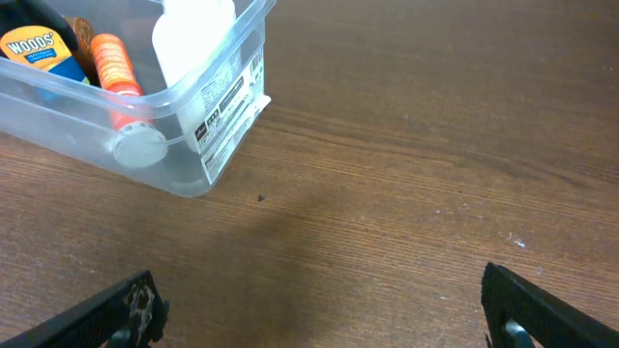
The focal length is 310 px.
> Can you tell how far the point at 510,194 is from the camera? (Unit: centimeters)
Approximately 23.8 centimeters
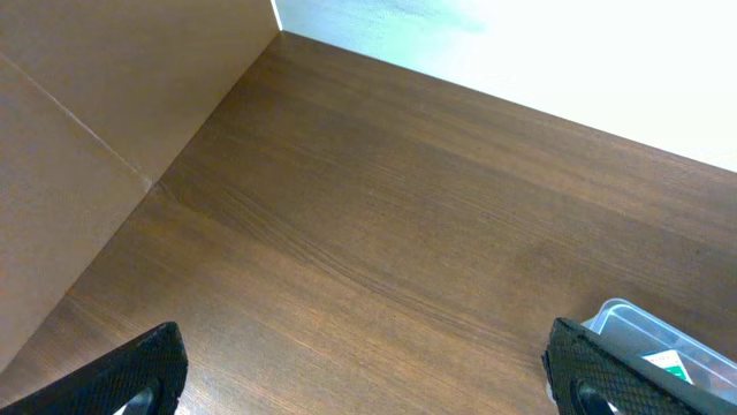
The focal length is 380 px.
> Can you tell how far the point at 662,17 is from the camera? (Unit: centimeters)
Approximately 46.1 centimeters
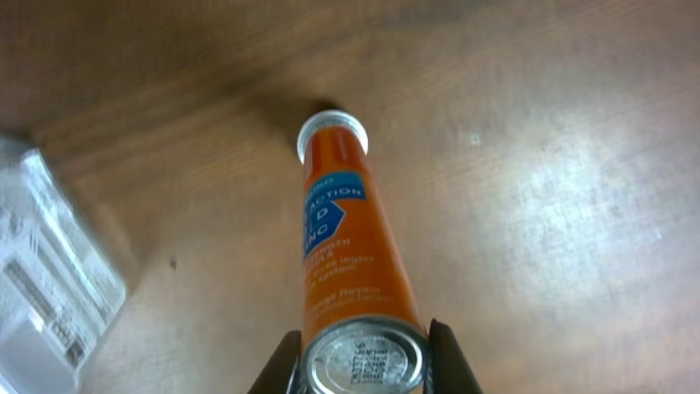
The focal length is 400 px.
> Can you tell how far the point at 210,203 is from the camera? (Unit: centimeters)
Approximately 21.9 centimeters
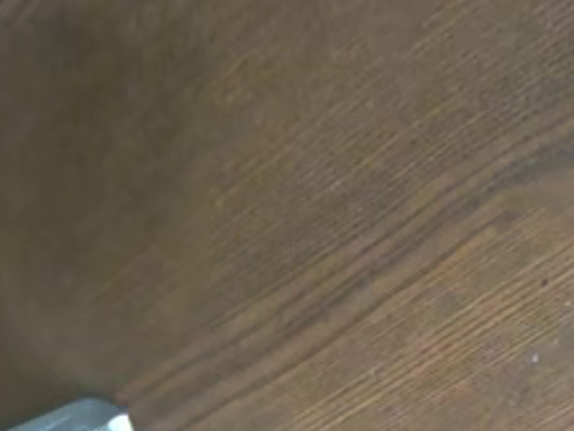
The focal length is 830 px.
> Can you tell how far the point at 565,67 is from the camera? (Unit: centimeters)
Approximately 27.9 centimeters
